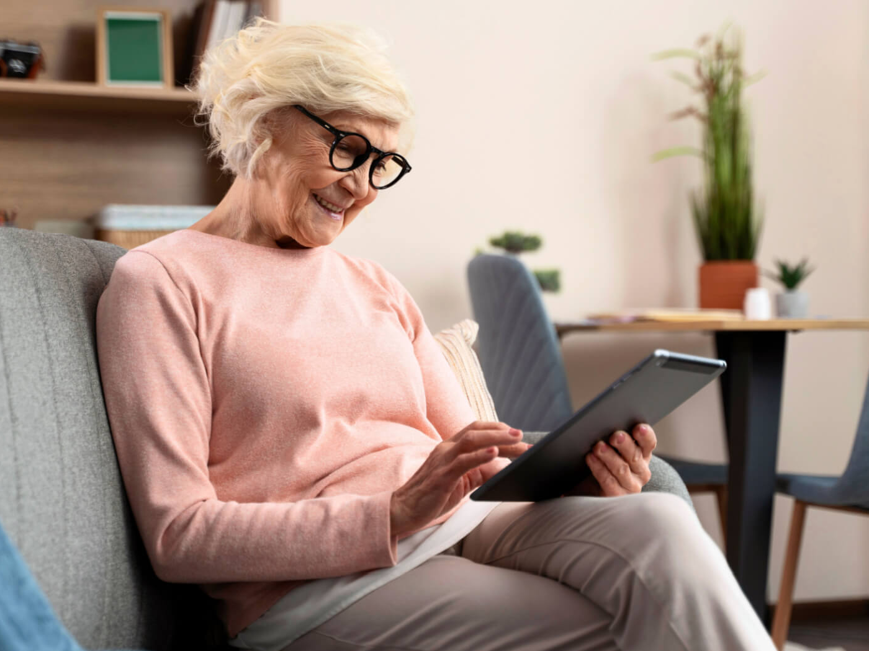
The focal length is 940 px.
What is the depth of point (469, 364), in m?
1.61
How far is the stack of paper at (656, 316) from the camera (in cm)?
228.9
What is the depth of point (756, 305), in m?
2.40
